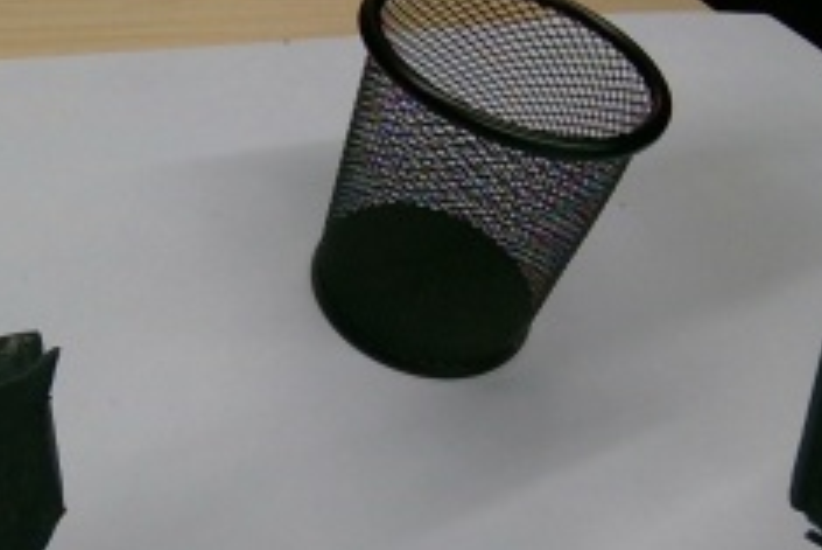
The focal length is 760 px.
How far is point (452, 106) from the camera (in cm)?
18.4
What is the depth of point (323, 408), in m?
0.24
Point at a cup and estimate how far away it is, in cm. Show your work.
Location: (515, 96)
Endpoints: (344, 153), (605, 203)
Size in the image = sqrt((605 - 344)^2 + (203 - 153)^2) = 266 px
Real size: about 7.8 cm
Depth = focal length * real size / size in the image = 760 * 7.8 / 266 = 22.3 cm
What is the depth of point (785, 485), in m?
0.27
